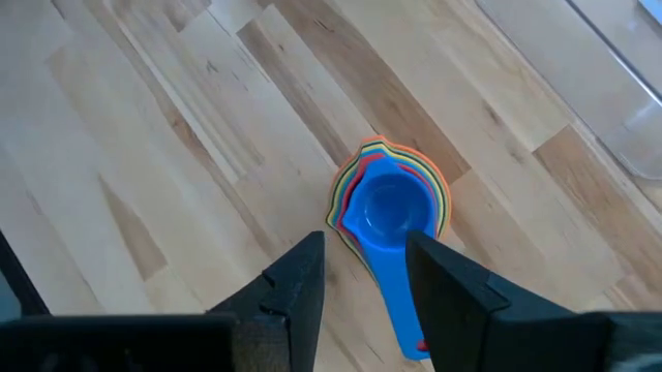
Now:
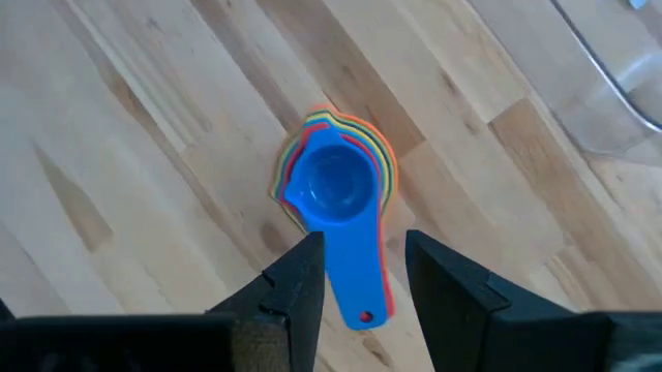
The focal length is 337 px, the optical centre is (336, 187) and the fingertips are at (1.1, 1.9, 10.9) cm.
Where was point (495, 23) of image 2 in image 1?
[535, 58]
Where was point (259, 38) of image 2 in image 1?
[309, 78]
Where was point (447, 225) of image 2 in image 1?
[497, 254]
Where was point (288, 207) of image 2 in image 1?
[344, 233]
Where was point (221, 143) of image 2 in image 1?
[273, 175]
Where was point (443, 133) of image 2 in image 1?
[488, 162]
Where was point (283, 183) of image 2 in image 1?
[341, 211]
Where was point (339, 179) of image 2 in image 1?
[394, 207]
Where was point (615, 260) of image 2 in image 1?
out of view
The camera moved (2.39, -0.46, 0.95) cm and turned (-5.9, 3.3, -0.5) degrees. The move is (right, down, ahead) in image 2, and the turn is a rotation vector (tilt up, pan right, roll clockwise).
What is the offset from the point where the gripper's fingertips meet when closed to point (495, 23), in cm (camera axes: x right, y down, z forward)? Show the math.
Match in image 1: (535, 58)
Lens distortion: small
Without the rotation = (535, 58) rotated by (5.9, -3.3, 0.5) degrees = (519, 23)
Parallax in x = 519 − 495 = 24 px
Pixels from centre = 519 − 336 = 183 px
Depth = (focal length × move right − pixels from centre × move ahead) / parallax = (337 × 2.39 − 183 × 0.95) / 24 = (805.43 − 173.85) / 24 = 631.58 / 24 = 26.3 cm
Right of the camera ≈ 12.6 cm
Down from the camera ≈ -13.0 cm
From the fingertips = (right, down, depth) − fingertips = (12.6, -13.0, 26.3) − (1.1, 1.9, 10.9) = (11.5, -14.9, 15.4) cm
Between the fingers? no
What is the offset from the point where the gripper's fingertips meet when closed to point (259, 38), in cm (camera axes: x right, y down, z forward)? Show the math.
Match in image 1: (309, 78)
Lens distortion: small
Without the rotation = (309, 78) rotated by (5.9, -3.3, 0.5) degrees = (289, 37)
Parallax in x = 289 − 259 = 30 px
Pixels from centre = 289 − 336 = -47 px
Depth = (focal length × move right − pixels from centre × move ahead) / parallax = (337 × 2.39 − (-47) × 0.95) / 30 = (805.43 − (-44.65)) / 30 = 850.08 / 30 = 28.3 cm
Right of the camera ≈ -6.6 cm
Down from the camera ≈ -12.6 cm
From the fingertips = (right, down, depth) − fingertips = (-6.6, -12.6, 28.3) − (1.1, 1.9, 10.9) = (-7.7, -14.5, 17.4) cm
Between the fingers? no
